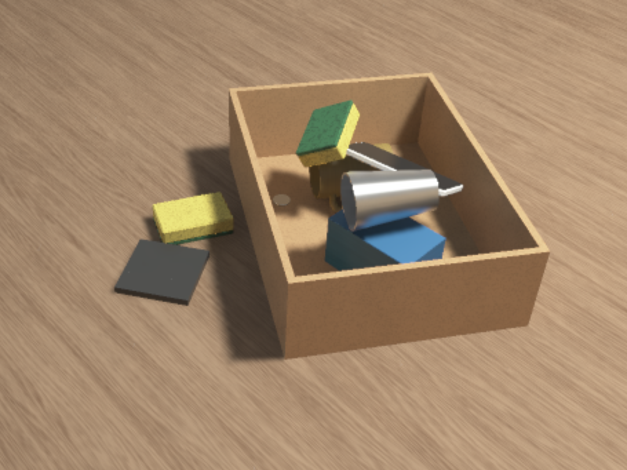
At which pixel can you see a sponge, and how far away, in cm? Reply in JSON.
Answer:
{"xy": [193, 219], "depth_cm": 114.4}

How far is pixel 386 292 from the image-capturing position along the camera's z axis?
97.2 cm

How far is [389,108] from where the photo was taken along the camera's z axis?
4.253ft

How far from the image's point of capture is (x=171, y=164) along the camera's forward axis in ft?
4.20

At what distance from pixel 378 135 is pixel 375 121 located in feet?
0.09

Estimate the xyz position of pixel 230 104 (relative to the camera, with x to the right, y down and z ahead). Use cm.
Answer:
(-11.5, -18.3, 121.7)

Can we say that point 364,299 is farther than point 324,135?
No

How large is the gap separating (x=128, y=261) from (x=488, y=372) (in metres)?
0.46

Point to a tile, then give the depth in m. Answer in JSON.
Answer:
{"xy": [163, 272], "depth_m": 1.090}

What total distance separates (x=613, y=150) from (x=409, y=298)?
559mm

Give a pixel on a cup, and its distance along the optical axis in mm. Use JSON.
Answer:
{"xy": [386, 196], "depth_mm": 1025}

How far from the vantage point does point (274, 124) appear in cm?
126.8

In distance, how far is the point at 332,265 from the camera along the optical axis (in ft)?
3.68

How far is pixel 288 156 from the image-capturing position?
1306 millimetres

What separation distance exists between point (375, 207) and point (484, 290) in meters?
0.16

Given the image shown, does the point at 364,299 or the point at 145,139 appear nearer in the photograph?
the point at 364,299

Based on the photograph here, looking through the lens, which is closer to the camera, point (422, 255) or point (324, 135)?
point (422, 255)

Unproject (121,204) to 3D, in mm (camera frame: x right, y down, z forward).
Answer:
(-264, -42, 1203)

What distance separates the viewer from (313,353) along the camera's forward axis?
39.75 inches

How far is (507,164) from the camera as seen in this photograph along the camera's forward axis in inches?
52.13
